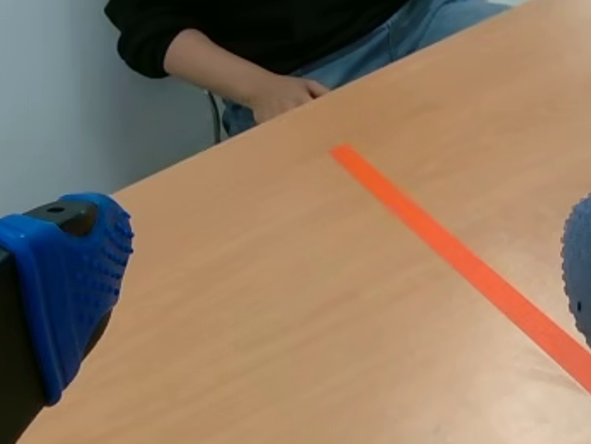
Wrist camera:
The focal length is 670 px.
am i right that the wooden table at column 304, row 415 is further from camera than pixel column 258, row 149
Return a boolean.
False
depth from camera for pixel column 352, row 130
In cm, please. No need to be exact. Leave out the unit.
63
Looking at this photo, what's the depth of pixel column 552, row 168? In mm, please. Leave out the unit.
529
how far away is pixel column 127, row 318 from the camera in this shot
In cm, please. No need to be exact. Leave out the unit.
51
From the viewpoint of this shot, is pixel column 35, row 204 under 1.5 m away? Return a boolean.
True
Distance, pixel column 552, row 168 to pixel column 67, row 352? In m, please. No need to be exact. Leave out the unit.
0.49
